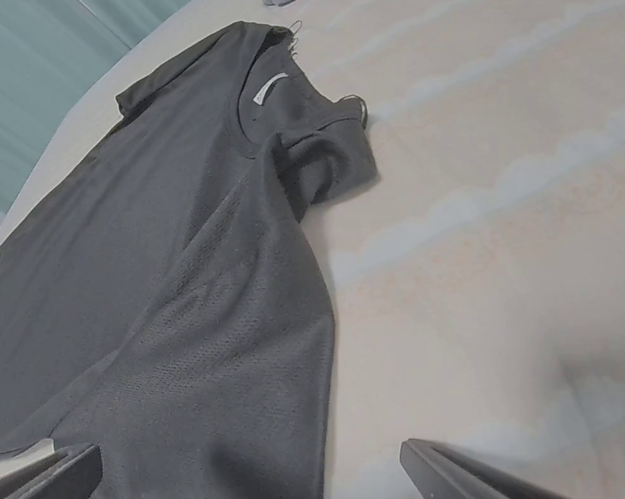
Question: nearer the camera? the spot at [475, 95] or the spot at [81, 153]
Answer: spot at [475, 95]

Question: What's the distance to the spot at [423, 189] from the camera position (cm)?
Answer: 13.3

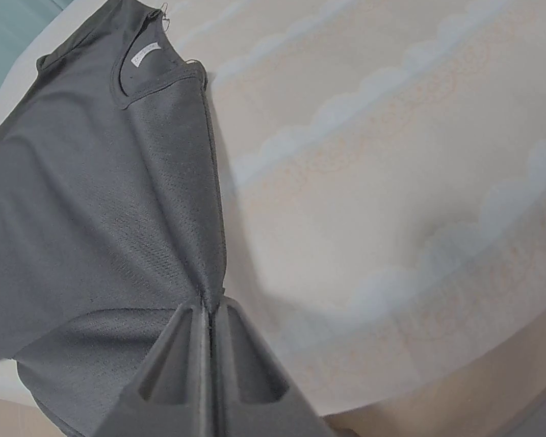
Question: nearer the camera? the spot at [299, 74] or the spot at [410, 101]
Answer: spot at [410, 101]

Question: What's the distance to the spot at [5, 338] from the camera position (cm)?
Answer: 13.7

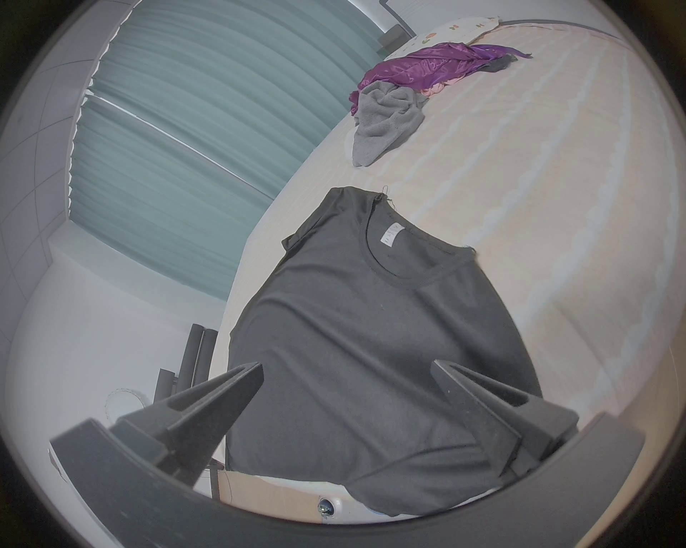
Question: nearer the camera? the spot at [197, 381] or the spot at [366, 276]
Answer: spot at [366, 276]

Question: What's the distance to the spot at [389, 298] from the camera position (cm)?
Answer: 18.8

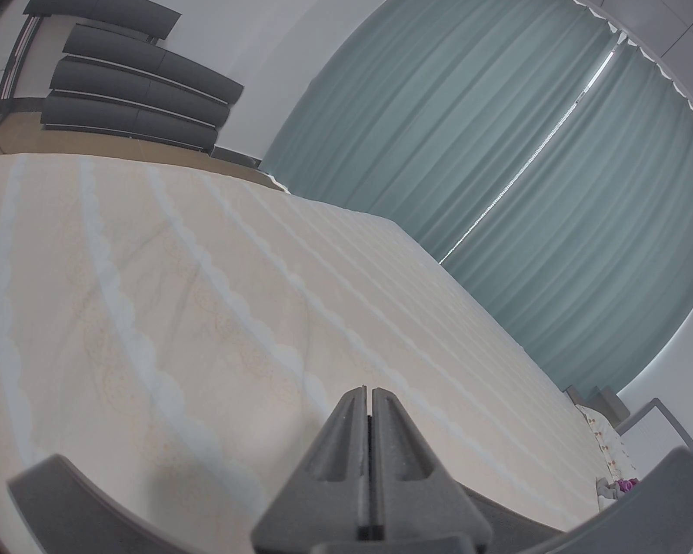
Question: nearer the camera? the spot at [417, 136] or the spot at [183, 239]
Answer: spot at [183, 239]

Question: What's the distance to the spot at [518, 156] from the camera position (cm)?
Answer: 96.6

